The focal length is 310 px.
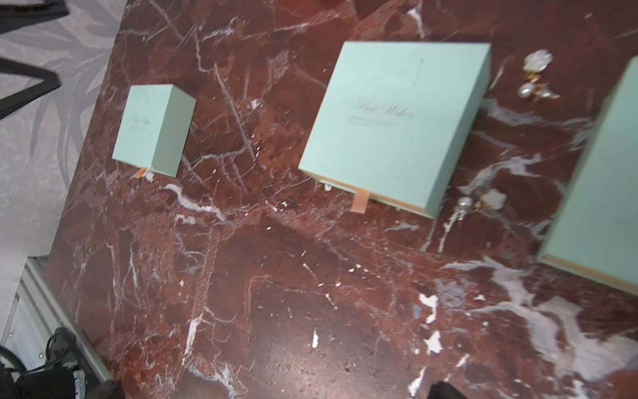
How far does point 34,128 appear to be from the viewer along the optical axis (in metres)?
0.486

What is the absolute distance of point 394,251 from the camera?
22.5 centimetres

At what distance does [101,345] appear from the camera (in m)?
0.358

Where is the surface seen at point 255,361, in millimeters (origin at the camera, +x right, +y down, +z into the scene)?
(-56, 132, 254)

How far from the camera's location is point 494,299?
19.5cm

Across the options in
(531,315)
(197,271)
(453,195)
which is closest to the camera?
(531,315)

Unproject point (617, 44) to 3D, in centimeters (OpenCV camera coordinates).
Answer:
(15.9, -7.7, 19.9)

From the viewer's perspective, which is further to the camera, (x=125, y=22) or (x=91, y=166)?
(x=125, y=22)

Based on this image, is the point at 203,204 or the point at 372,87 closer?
the point at 372,87

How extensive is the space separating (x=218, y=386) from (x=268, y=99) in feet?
0.860

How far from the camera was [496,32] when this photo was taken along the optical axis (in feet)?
0.746

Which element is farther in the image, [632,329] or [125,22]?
[125,22]

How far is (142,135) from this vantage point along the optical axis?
1.114 ft

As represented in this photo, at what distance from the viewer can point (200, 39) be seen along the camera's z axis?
1.246 ft

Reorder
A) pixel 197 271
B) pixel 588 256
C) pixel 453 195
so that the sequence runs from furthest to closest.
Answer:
pixel 197 271, pixel 453 195, pixel 588 256

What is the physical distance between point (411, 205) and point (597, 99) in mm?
111

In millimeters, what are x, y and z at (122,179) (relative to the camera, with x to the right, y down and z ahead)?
(-285, -28, 407)

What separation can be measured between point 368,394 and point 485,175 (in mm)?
154

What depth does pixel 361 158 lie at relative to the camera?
0.692 ft

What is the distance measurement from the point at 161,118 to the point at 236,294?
0.662 ft

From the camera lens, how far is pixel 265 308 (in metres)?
0.261

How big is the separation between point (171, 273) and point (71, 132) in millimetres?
423

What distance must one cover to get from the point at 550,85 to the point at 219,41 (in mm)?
316
